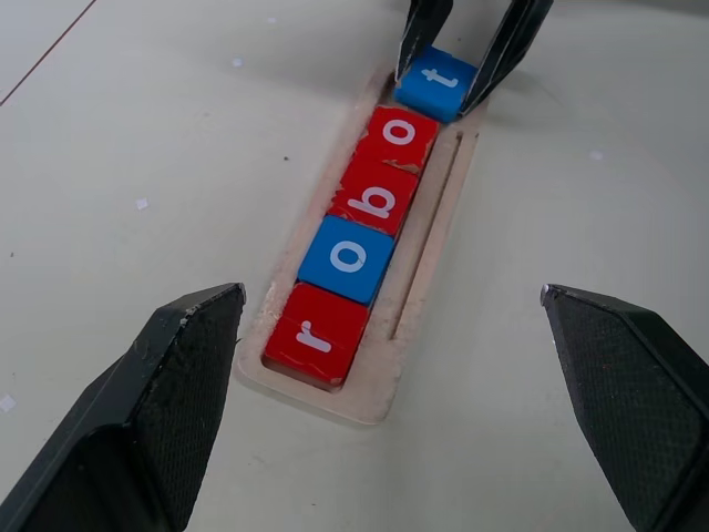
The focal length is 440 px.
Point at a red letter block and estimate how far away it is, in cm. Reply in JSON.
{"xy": [372, 198], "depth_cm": 18.5}
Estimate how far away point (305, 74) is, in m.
0.224
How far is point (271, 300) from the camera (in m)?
0.174
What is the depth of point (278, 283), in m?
0.177
